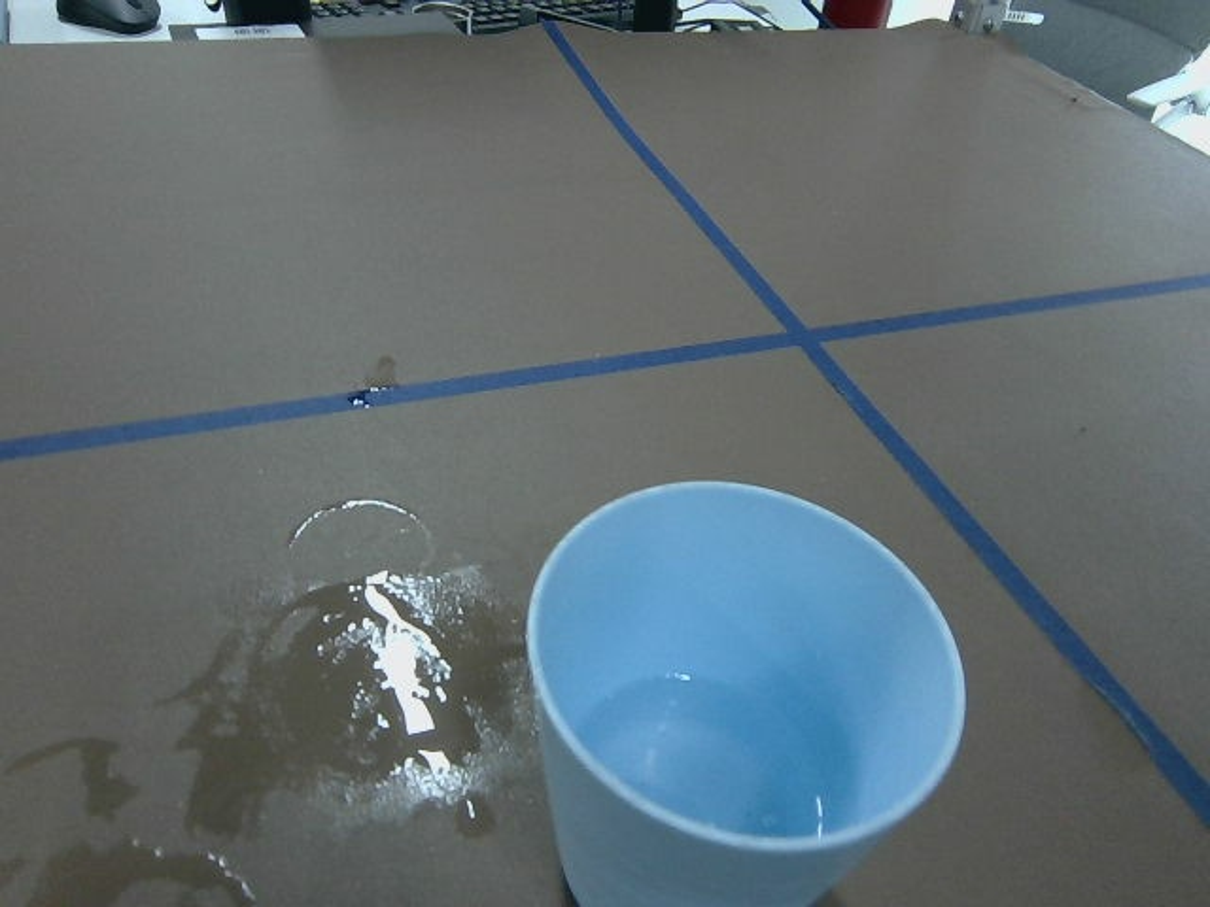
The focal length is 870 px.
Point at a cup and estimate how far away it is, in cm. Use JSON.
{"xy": [749, 690], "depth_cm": 20.8}
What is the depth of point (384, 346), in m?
0.35
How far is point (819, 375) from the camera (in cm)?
36.0
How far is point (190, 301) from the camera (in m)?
0.35
